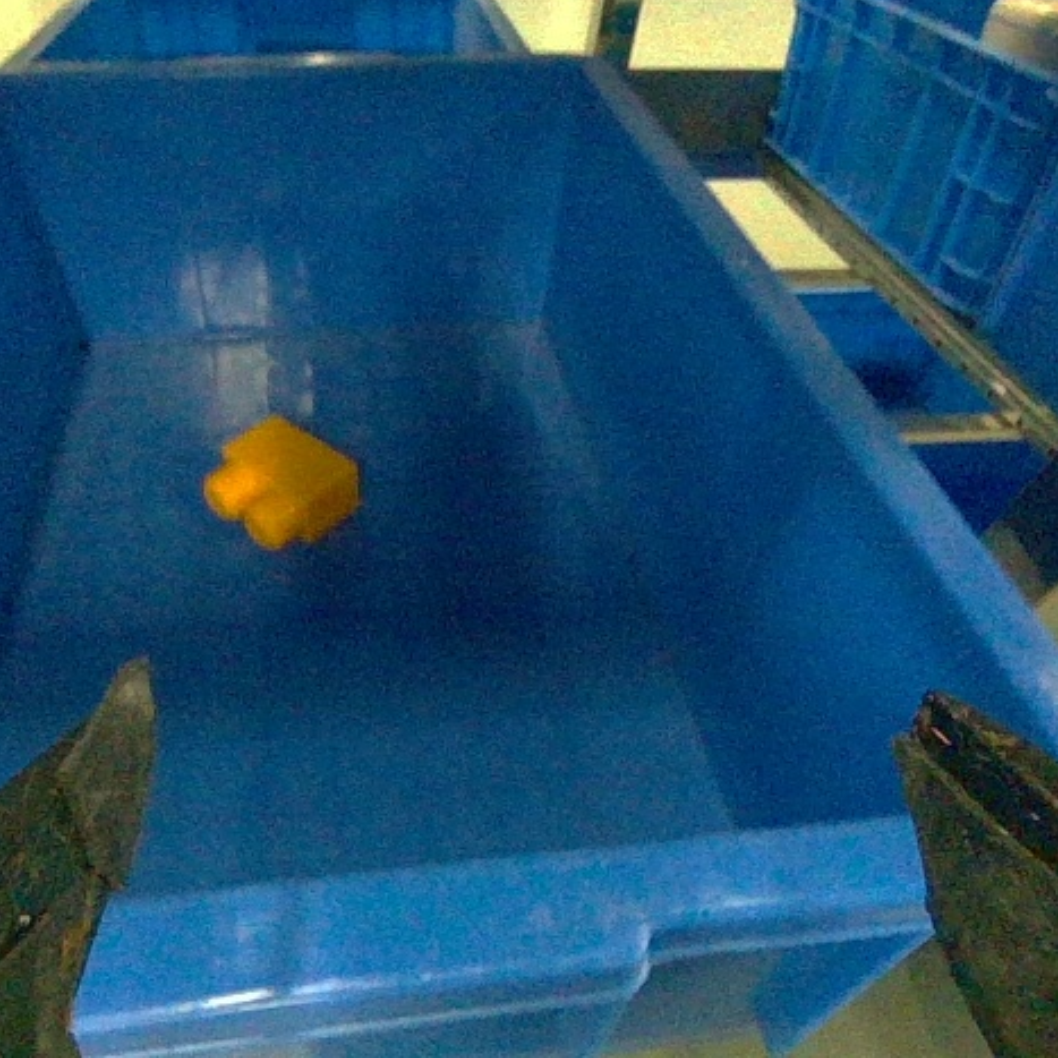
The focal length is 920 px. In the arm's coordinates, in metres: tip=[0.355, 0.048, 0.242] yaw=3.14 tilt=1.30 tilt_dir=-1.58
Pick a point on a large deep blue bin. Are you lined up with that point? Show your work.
Large deep blue bin: pixel (377, 932)
Spot straight below the gripper: (496, 977)
Offset right in the picture ≈ -0.020 m
Offset up in the picture ≈ 0.008 m
Picture right, in the arm's axes = (cos(yaw), sin(yaw)) = (cos(3.14), sin(3.14)) = (-1.000, 0.002)
Picture up, in the arm's axes = (-sin(yaw), cos(yaw)) = (-0.002, -1.000)
Move = offset right × picture right + offset up × picture up = -0.020 × (-1.000, 0.002) + 0.008 × (-0.002, -1.000) = (0.020, -0.008) m
New position = tip + move = (0.355, 0.048) + (0.020, -0.008) = (0.375, 0.040) m
Distance to move = √(0.020² + (-0.008)²) = 0.022 m
Lined up (within 0.02 m)? 0.022 ≥ 0.02, so no
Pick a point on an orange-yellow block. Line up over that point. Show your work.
Orange-yellow block: pixel (282, 481)
Spot straight below the gripper: (496, 977)
Offset right in the picture ≈ -0.084 m
Offset up in the picture ≈ 0.282 m
Picture right, in the arm's axes = (cos(yaw), sin(yaw)) = (cos(3.14), sin(3.14)) = (-1.000, 0.002)
Picture up, in the arm's axes = (-sin(yaw), cos(yaw)) = (-0.002, -1.000)
Move = offset right × picture right + offset up × picture up = -0.084 × (-1.000, 0.002) + 0.282 × (-0.002, -1.000) = (0.083, -0.282) m
New position = tip + move = (0.355, 0.048) + (0.083, -0.282) = (0.438, -0.234) m
Distance to move = √(0.083² + (-0.282)²) = 0.294 m
Lined up before the move (within 0.02 m)? 0.294 ≥ 0.02, so no
